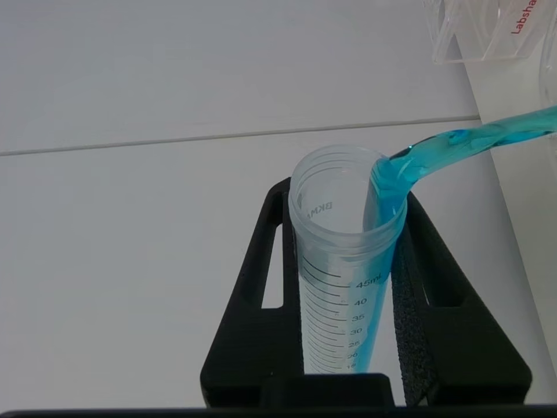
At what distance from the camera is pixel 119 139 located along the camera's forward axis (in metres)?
0.412

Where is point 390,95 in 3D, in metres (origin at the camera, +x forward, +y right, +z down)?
(0.388, 0.119, -0.121)

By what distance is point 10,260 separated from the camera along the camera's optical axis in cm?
38.1

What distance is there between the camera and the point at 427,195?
33.9 cm

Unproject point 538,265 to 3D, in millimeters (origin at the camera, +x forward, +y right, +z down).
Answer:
(304, 225, 49)

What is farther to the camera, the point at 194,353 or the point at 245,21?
the point at 245,21

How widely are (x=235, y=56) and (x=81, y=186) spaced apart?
0.217m

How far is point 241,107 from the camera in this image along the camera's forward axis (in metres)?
0.405

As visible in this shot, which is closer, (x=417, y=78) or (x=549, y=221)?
(x=549, y=221)

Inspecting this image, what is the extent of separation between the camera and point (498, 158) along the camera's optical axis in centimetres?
33.7

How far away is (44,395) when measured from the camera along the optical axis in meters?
0.335

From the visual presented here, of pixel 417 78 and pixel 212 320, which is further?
pixel 417 78

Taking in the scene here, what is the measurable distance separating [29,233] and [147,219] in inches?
4.72

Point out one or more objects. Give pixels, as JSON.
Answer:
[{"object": "clear graduated test tube", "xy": [343, 255]}]

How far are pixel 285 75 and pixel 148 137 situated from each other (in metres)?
0.161

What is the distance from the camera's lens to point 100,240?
14.81 inches

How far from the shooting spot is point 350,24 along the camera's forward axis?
16.89 inches

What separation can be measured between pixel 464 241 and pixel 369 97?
0.177 m
